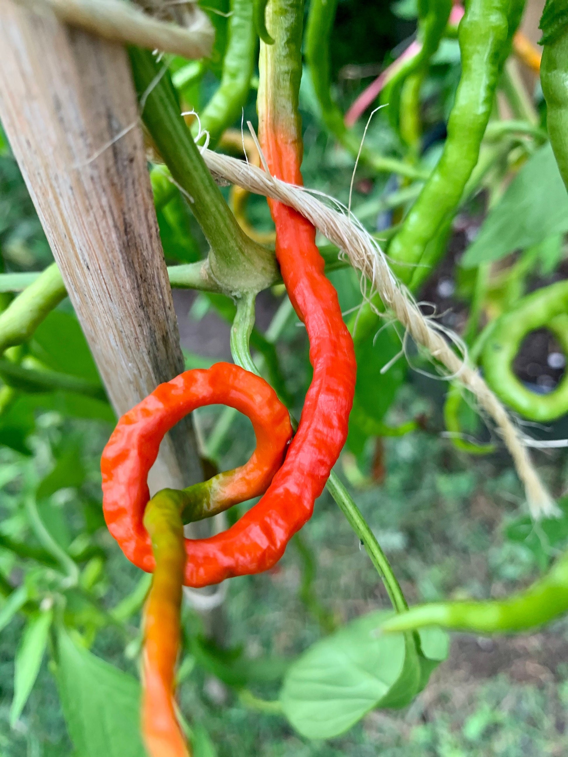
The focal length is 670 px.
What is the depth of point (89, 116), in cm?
13.1
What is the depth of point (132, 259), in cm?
15.7
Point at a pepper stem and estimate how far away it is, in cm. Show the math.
Pixel: (199, 184)
Opposite edges: (131, 47), (254, 290)
Size in pixels = sqrt((254 - 131)**2 + (290 - 47)**2) = 272 px
Physical size ~ 6.5 cm
Depth = focal length * physical size / size in pixels = 670 * 6.5 / 272 = 16.0 cm
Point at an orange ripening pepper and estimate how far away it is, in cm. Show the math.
Pixel: (217, 491)
Opposite edges: (188, 372), (217, 582)
Size in pixels = sqrt((217 - 188)**2 + (582 - 372)**2) = 212 px
Physical size ~ 4.7 cm
Depth = focal length * physical size / size in pixels = 670 * 4.7 / 212 = 14.9 cm
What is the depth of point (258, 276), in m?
0.179
